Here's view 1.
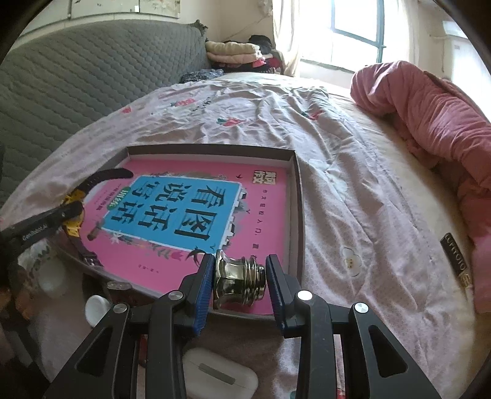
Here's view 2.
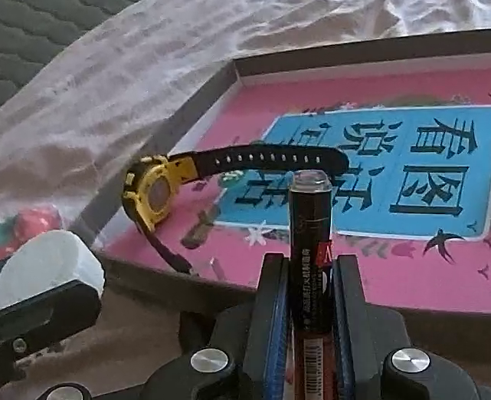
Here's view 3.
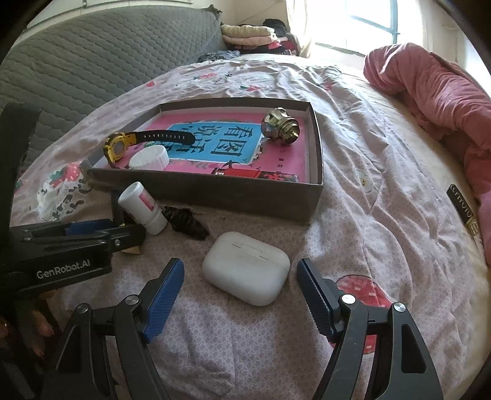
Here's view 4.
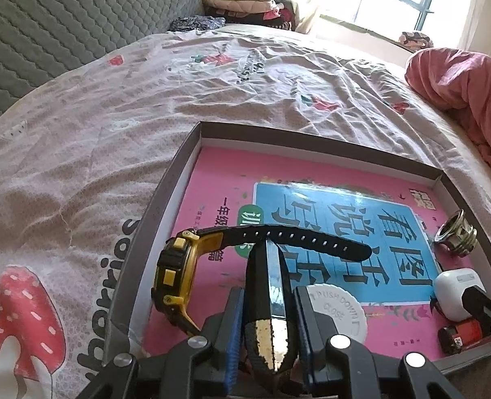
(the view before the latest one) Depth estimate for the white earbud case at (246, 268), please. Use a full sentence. The distance between the lens and the white earbud case at (246, 268) is 12.1 centimetres.
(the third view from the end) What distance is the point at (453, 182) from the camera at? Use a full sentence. From where the picture was taken, the point at (453, 182) is about 23.1 centimetres away.
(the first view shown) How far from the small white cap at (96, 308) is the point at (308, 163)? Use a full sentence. The point at (308, 163) and the small white cap at (96, 308) are 30.0 centimetres apart.
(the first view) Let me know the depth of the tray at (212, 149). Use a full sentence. The range from the camera to the tray at (212, 149) is 27.8 centimetres.
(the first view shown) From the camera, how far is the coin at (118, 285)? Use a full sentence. The coin at (118, 285) appears at a camera distance of 10.1 centimetres.
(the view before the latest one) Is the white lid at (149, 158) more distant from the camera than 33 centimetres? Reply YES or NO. NO.
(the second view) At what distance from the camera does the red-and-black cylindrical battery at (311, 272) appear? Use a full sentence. The camera depth at the red-and-black cylindrical battery at (311, 272) is 10.7 centimetres.
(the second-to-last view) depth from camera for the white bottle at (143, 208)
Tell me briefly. The white bottle at (143, 208) sits 13.7 centimetres from the camera.
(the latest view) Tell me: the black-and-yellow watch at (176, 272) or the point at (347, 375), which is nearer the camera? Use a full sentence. Between the black-and-yellow watch at (176, 272) and the point at (347, 375), the one more in the foreground is the point at (347, 375).
